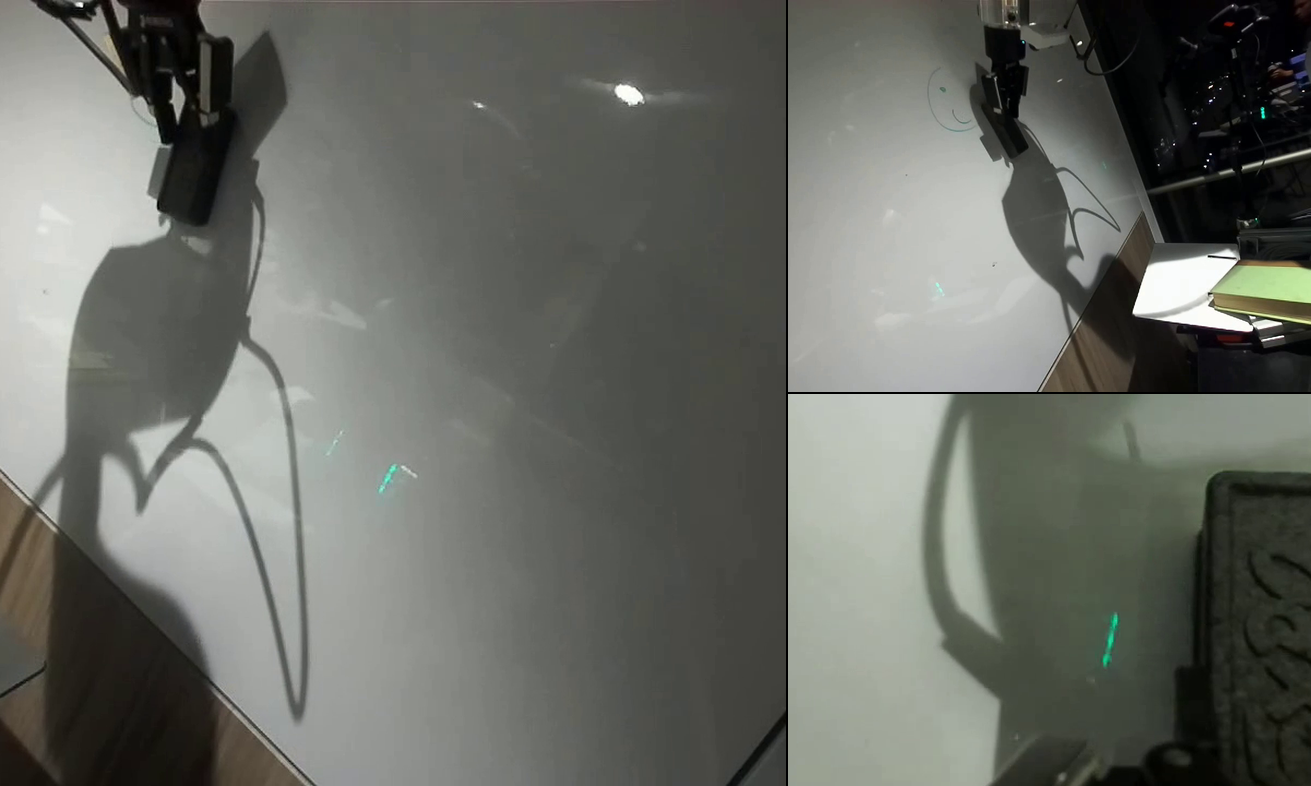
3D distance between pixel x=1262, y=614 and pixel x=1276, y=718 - 2.5cm.
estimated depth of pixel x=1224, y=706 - 15.8cm.
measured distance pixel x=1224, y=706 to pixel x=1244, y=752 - 1.0cm.
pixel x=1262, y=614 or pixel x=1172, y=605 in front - Pixel x=1262, y=614.
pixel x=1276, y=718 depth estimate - 15.5cm.
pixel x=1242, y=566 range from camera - 17.8cm.
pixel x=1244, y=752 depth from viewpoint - 15.3cm.
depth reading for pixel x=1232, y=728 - 15.6cm.
